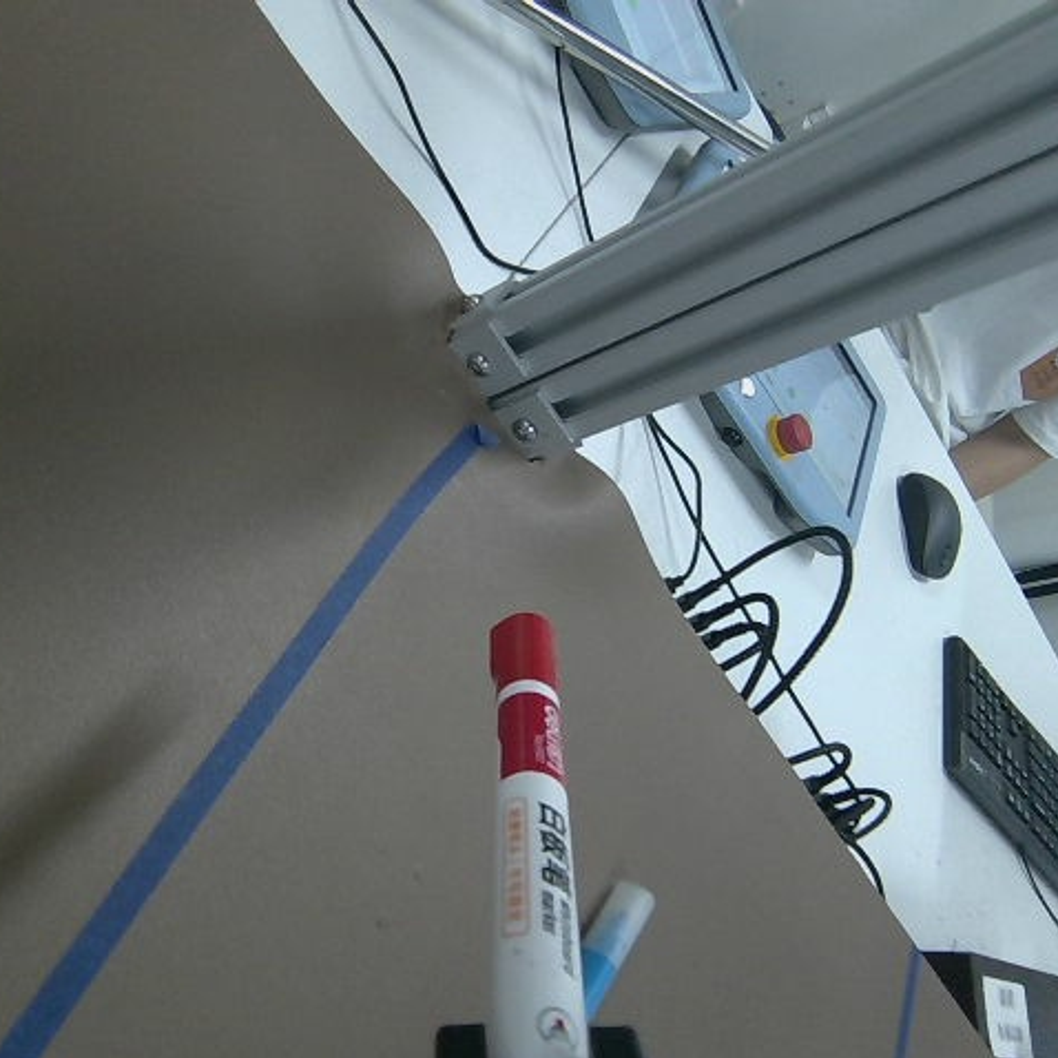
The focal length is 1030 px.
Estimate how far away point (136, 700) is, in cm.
28.0
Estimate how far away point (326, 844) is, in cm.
31.1
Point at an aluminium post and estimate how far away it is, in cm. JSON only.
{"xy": [815, 244], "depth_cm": 31.9}
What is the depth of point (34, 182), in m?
0.296
